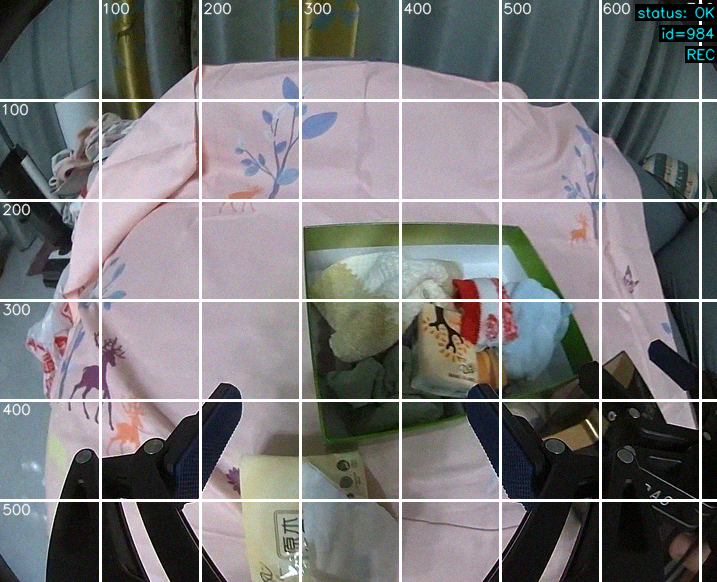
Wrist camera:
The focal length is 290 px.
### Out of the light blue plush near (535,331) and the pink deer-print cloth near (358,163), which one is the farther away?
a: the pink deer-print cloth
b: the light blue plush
a: the pink deer-print cloth

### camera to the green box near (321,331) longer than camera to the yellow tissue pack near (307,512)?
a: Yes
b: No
a: Yes

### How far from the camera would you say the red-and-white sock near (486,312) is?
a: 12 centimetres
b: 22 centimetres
b: 22 centimetres

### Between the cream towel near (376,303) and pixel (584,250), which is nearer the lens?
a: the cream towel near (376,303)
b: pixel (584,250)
a: the cream towel near (376,303)

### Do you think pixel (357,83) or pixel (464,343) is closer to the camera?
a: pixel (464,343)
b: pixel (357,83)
a: pixel (464,343)

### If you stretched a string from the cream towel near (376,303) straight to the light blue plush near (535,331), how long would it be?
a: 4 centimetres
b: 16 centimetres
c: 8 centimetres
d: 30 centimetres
b: 16 centimetres

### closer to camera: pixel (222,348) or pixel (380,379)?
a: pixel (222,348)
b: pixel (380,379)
b: pixel (380,379)

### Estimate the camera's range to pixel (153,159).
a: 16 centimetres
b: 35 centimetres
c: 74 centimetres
b: 35 centimetres

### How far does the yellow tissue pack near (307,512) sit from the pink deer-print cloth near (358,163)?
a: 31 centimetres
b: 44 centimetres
b: 44 centimetres

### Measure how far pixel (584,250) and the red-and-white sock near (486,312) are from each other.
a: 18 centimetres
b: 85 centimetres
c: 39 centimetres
c: 39 centimetres

